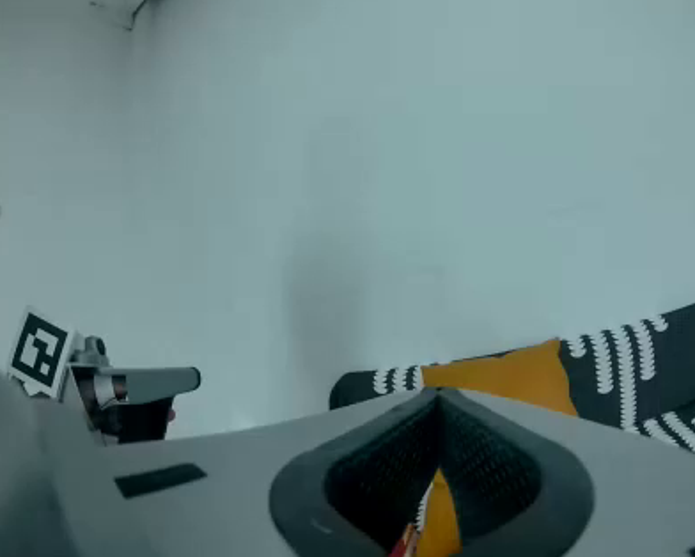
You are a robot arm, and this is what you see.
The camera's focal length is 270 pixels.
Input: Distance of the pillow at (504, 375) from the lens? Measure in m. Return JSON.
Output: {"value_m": 0.555}
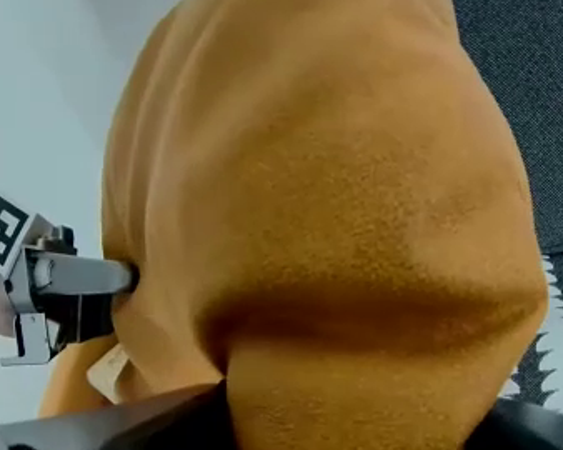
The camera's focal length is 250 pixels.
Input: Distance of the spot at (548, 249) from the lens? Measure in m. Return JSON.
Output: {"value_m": 0.190}
